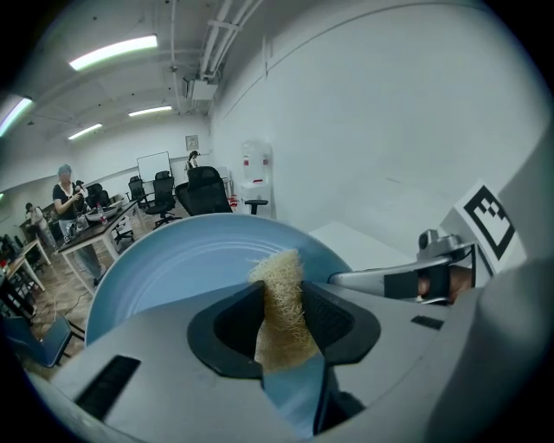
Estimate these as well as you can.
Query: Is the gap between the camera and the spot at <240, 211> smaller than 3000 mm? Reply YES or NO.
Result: YES.
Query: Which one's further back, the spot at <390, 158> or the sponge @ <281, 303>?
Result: The spot at <390, 158>.
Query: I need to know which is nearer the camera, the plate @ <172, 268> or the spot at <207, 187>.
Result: The plate @ <172, 268>.
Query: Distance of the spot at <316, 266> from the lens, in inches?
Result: 5.0 in.
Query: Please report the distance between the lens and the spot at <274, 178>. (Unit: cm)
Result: 135.6 cm.
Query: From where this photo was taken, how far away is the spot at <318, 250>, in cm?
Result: 12.9 cm.
